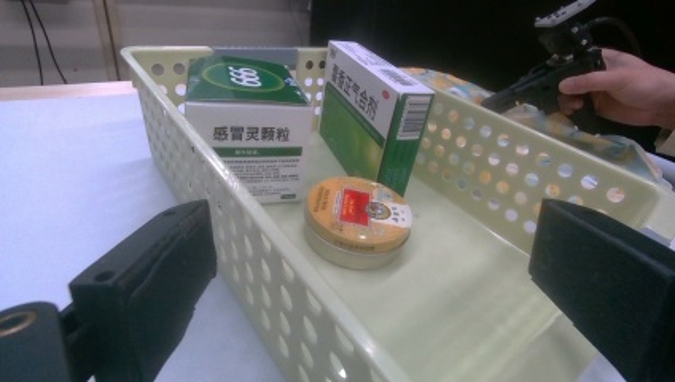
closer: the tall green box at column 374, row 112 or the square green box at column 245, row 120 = square green box
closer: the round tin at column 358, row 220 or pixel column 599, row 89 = round tin at column 358, row 220
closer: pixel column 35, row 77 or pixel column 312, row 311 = pixel column 312, row 311
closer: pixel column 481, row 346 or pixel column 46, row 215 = pixel column 481, row 346
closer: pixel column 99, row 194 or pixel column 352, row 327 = pixel column 352, row 327
